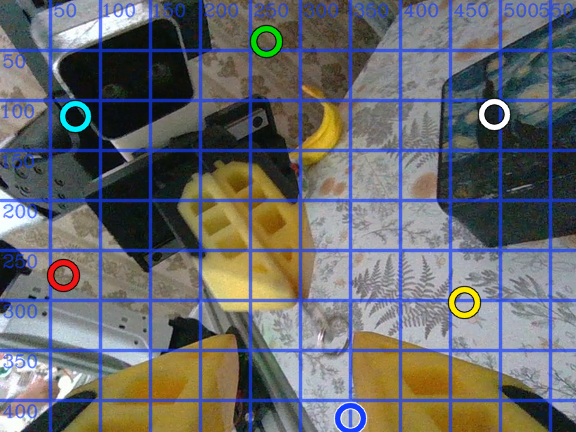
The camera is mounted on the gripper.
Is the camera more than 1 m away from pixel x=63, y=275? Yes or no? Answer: no
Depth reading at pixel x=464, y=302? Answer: 0.344 m
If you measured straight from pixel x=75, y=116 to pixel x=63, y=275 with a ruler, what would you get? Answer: 0.621 m
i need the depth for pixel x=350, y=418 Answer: 0.377 m
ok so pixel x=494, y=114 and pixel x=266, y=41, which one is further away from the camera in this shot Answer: pixel x=266, y=41
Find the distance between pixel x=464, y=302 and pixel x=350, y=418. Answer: 0.175 m
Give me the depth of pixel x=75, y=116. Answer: 0.216 m
